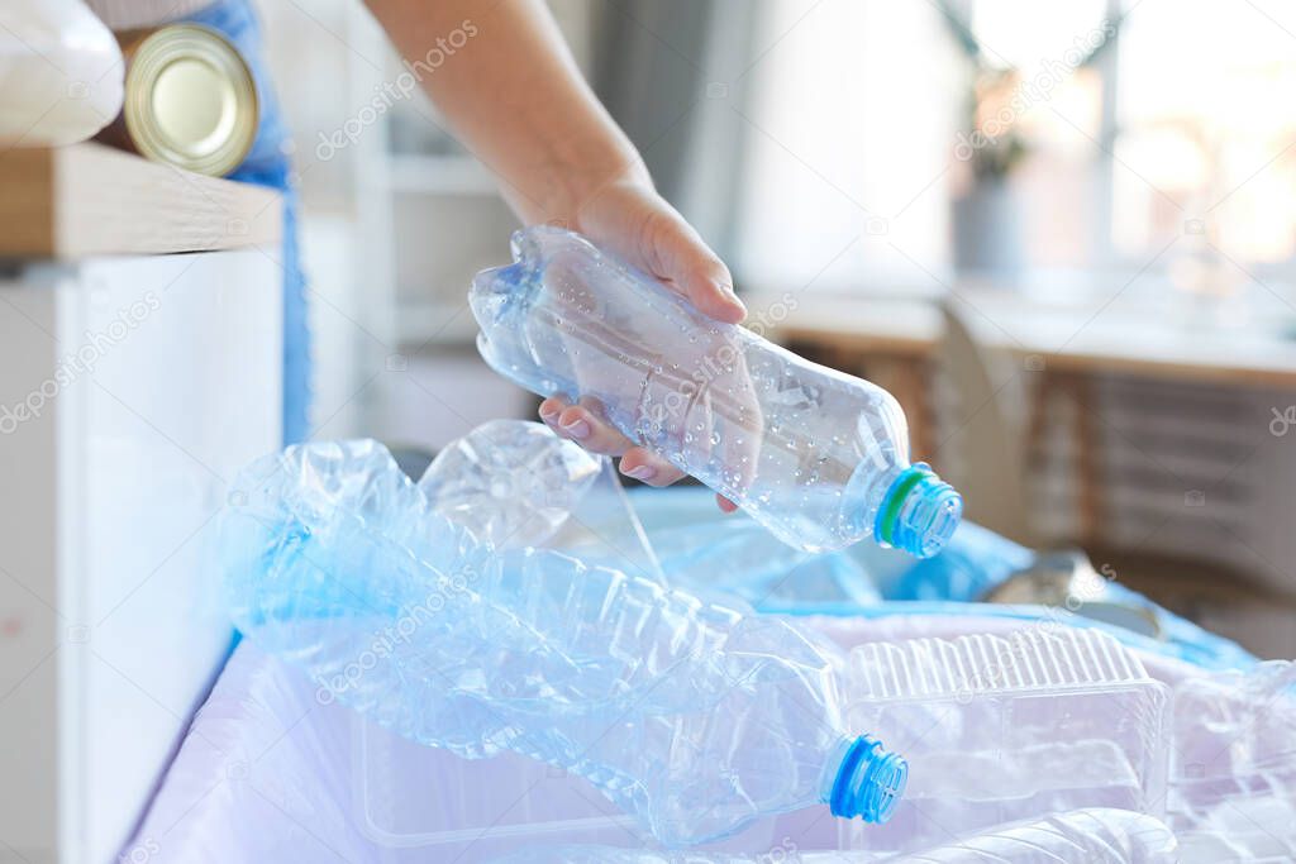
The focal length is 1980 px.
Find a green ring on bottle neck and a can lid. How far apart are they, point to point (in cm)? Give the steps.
Green ring on bottle neck: at (899, 500), depth ≈ 69.3 cm
Can lid: at (191, 100), depth ≈ 80.3 cm
Offset in the image plane ≈ 31.7 cm
Depth offset = 80.3 − 69.3 = 11.0 cm
Distance = √(offset in the image plane² + depth offset²) = √(31.7² + 11.0²) = 33.6 cm
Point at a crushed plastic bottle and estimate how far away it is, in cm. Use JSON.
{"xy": [538, 653], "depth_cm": 78.4}
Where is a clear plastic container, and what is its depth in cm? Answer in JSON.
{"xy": [1009, 728], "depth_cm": 80.2}
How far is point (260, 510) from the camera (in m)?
0.794
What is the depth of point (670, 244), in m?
0.831
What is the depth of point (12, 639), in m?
0.577
